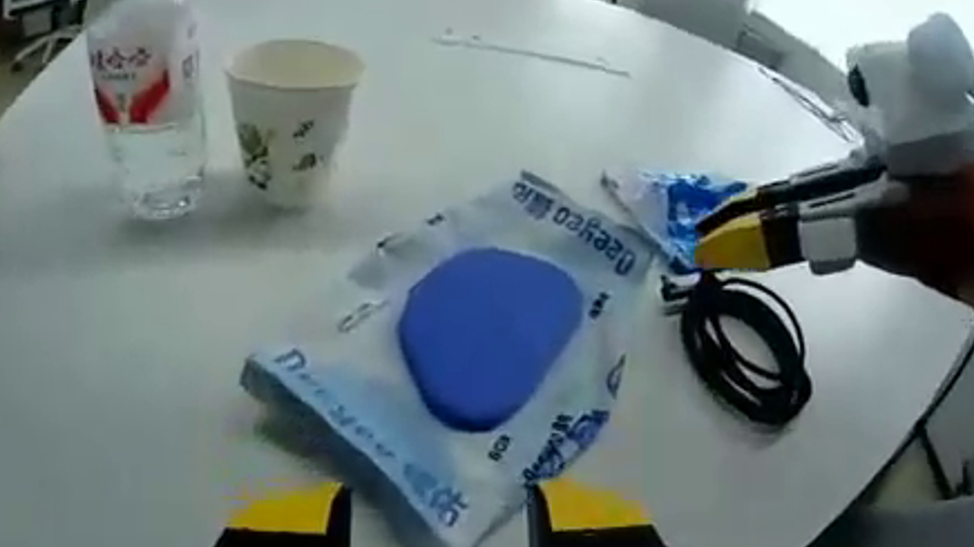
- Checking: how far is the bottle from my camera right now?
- ~0.148 meters.
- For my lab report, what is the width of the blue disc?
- ~0.072 meters.
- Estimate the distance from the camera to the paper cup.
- ~0.233 meters.
